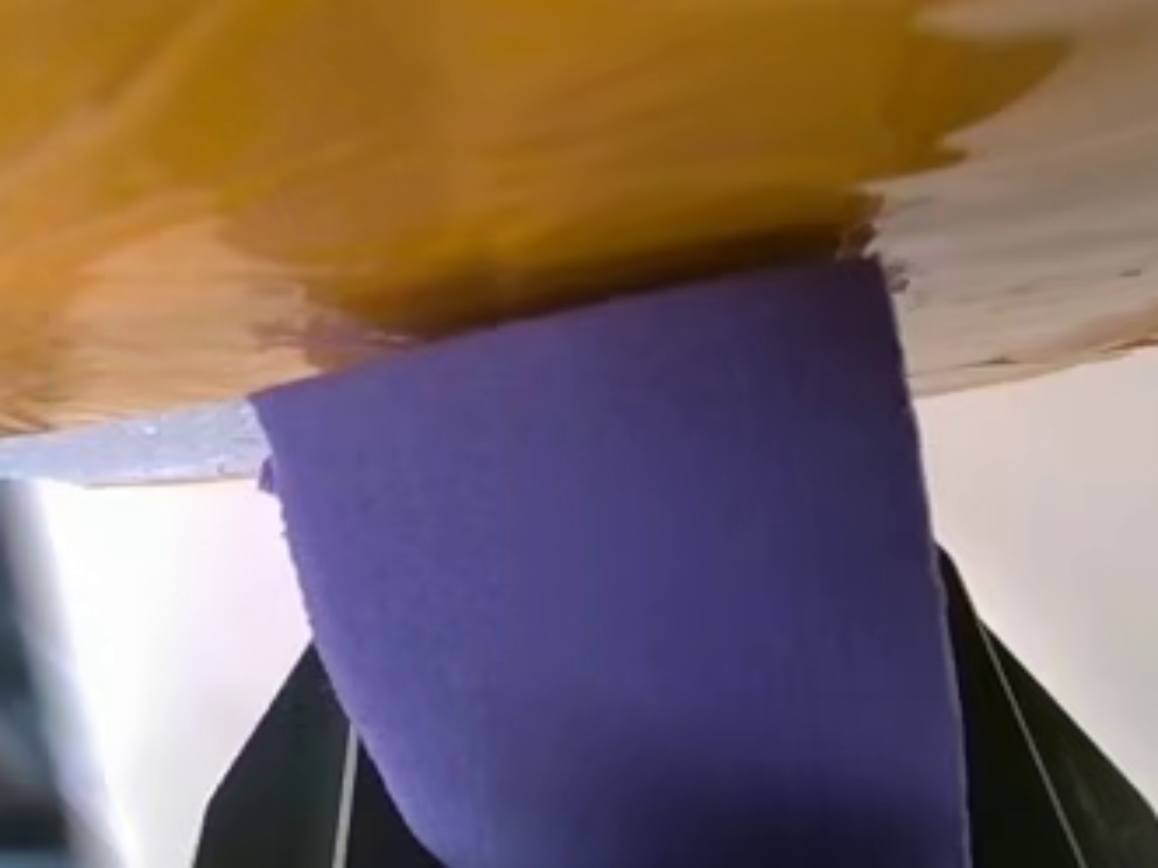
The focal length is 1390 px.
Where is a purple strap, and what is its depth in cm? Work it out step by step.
Pixel: (599, 708)
Edges: (409, 829), (960, 712)
Size in the image = √((960 - 409)² + (829 - 712)²) = 563 px
Actual size ≈ 2.4 cm
Depth = focal length × actual size / size in the image = 1390 × 2.4 / 563 = 5.9 cm
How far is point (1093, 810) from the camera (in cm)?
6.5
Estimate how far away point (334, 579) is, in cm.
5.9
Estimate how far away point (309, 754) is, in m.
0.066
